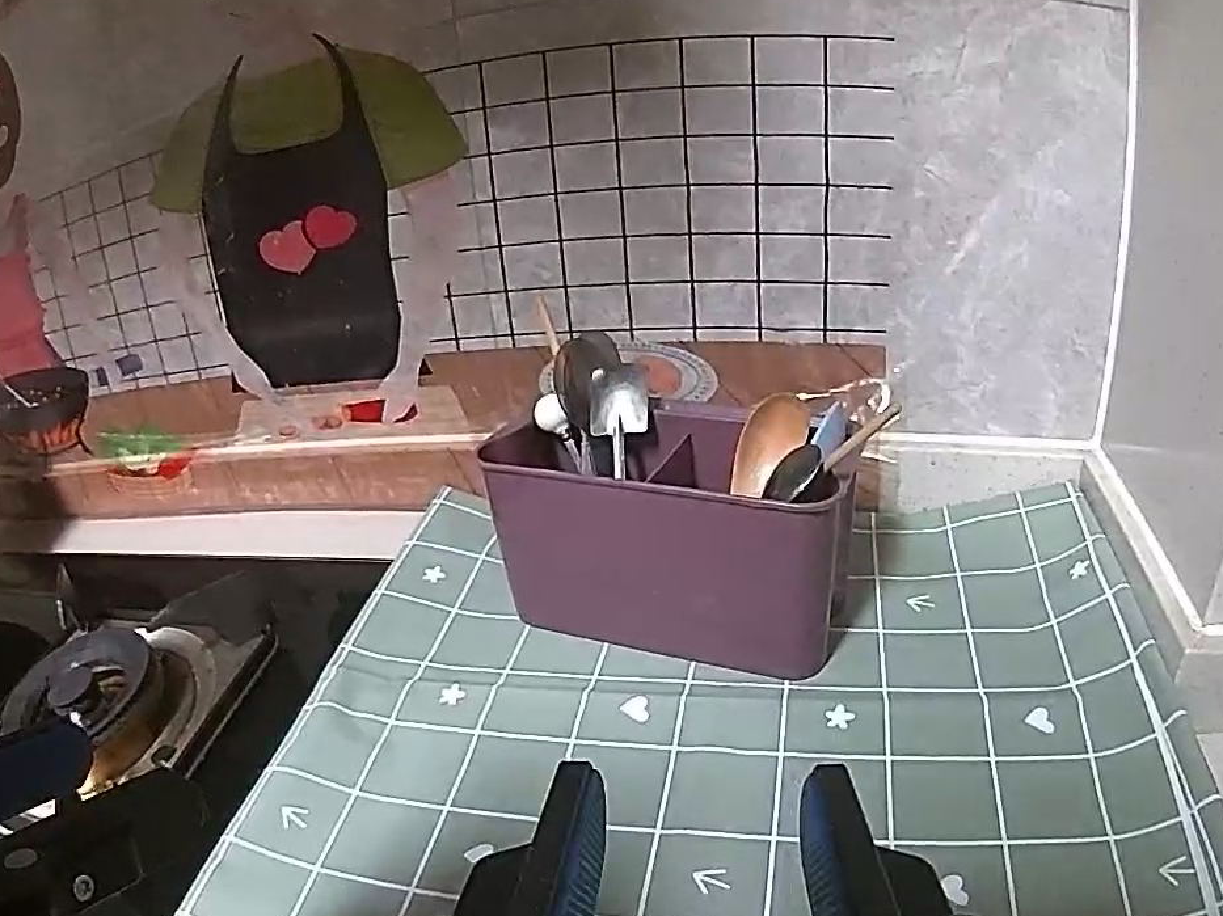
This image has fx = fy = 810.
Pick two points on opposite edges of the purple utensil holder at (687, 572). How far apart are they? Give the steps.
Real size: about 13.3 cm
Opposite edges: (634, 646), (685, 403)
Size in pixels = sqrt((685 - 634)^2 + (646 - 403)^2) = 248 px
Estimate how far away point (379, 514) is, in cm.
57.2
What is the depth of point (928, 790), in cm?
34.2
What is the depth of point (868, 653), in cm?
42.0
